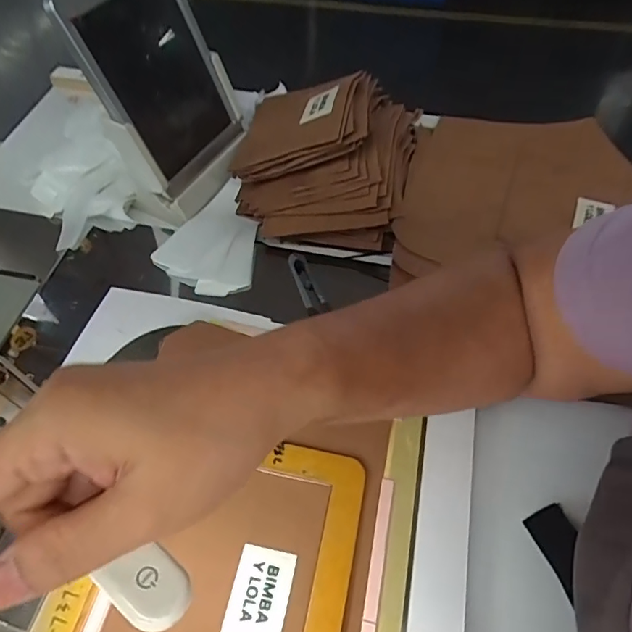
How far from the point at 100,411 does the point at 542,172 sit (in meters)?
0.611

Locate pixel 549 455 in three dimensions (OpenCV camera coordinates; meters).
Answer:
(0.203, 0.121, 0.418)

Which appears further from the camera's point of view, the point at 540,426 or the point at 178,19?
the point at 178,19

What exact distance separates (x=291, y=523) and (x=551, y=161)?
53.8cm

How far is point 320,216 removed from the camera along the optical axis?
524 mm

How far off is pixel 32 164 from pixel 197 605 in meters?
0.577

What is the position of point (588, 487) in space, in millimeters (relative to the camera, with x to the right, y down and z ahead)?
(229, 144, 403)

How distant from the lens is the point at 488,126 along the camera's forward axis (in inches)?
26.47

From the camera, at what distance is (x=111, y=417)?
16.3 cm

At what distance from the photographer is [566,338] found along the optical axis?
10.98 inches

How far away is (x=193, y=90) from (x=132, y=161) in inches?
5.00

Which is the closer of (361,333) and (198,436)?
(198,436)

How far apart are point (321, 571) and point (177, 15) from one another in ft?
1.795

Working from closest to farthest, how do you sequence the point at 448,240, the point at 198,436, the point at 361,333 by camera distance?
the point at 198,436
the point at 361,333
the point at 448,240

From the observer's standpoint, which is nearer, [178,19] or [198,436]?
[198,436]

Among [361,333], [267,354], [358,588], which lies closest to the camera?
[267,354]

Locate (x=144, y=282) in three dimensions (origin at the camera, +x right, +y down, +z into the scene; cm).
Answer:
(-18.2, -3.6, 51.1)

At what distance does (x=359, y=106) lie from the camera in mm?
532

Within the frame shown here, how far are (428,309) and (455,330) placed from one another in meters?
0.019

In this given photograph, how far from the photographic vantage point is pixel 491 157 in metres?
0.678

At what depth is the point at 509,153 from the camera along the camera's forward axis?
667 mm

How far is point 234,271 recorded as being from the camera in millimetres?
514

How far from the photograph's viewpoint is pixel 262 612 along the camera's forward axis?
13.62 inches
